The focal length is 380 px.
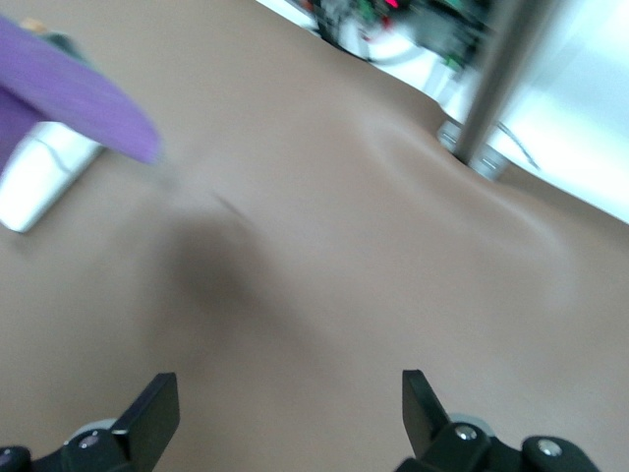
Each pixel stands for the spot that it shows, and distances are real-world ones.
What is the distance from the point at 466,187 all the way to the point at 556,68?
21.6cm

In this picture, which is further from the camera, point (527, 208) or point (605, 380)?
point (527, 208)

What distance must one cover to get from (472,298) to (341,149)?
0.246m

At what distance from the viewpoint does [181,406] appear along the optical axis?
432 mm

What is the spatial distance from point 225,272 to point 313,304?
118mm

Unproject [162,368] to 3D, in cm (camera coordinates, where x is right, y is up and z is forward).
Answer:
(-18.3, -15.5, 45.0)

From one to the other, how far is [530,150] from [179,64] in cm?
52.5

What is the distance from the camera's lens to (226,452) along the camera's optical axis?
0.410m

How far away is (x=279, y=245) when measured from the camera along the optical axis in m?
0.477

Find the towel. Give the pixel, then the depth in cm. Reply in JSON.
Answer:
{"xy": [68, 85], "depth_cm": 29.1}

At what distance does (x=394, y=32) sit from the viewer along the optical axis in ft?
1.849

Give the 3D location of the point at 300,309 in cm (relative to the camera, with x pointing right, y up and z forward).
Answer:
(-1.9, -8.4, 44.8)

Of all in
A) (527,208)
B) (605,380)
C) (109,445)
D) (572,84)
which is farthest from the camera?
(572,84)

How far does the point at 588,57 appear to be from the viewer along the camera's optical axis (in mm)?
496

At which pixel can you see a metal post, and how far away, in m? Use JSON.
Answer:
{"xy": [496, 85], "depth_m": 0.346}

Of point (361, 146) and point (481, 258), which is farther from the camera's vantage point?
point (361, 146)

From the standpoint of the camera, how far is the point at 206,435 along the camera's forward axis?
1.373ft

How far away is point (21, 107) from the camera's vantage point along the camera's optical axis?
30.2 cm

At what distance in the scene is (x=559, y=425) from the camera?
37.4 centimetres
